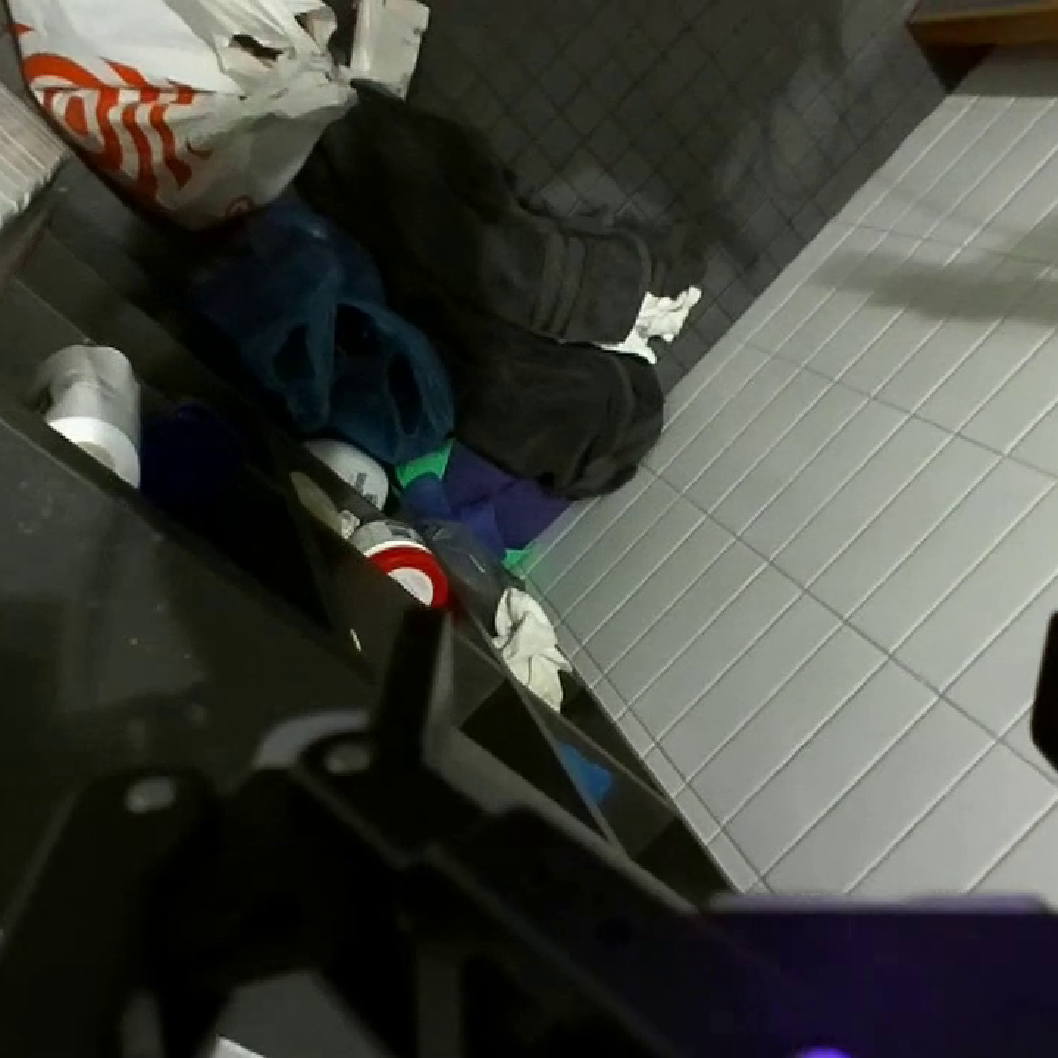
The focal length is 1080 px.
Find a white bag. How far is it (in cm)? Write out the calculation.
Location: (196, 90)
Endpoints: (47, 113), (341, 113)
Span in the image = 341 - 47 = 294 px
Physical span: about 32.2 cm
Distance from the camera = focal length * physical span / span in the image = 1080 * 32.2 / 294 = 118.3 cm
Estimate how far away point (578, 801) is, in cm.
79.5
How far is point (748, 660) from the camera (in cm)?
117.9
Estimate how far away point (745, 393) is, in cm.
153.0
